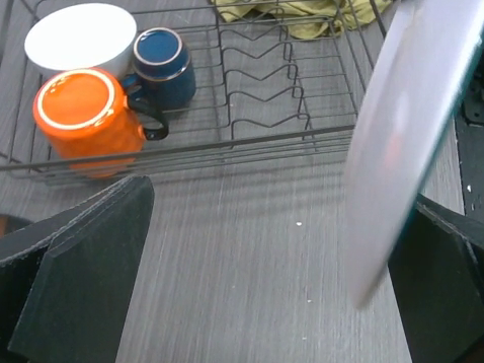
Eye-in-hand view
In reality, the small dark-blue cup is 5.8 cm wide.
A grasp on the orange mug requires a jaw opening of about 10.3 cm.
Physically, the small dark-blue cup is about 9.5 cm in length.
